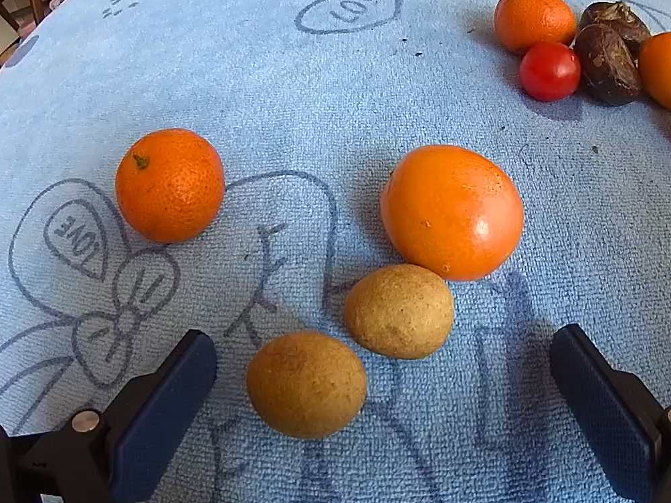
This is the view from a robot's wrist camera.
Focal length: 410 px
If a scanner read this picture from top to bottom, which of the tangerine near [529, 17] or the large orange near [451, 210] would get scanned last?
The large orange.

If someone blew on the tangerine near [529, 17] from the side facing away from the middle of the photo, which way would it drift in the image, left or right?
Left.

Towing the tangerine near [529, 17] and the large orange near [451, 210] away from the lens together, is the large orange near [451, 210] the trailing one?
Yes.

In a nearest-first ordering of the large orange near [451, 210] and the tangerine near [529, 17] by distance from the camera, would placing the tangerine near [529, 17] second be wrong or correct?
Correct.

